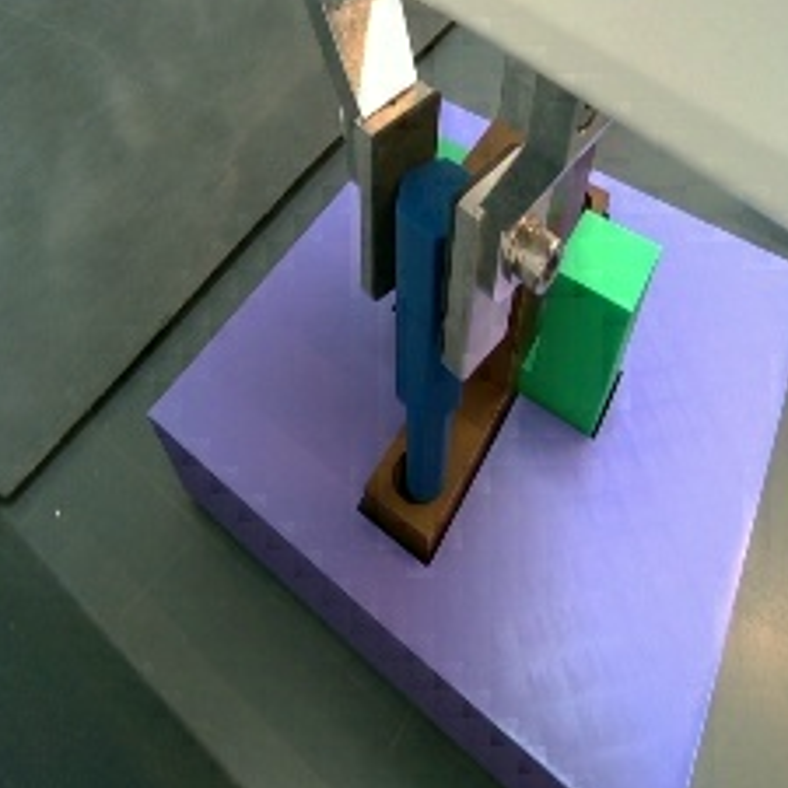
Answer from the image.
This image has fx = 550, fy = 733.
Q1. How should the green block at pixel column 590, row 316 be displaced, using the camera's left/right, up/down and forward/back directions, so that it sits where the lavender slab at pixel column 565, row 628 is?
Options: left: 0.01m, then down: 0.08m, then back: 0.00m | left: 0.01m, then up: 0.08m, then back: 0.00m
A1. left: 0.01m, then down: 0.08m, then back: 0.00m

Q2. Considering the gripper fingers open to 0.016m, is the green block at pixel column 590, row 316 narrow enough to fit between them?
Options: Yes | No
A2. No

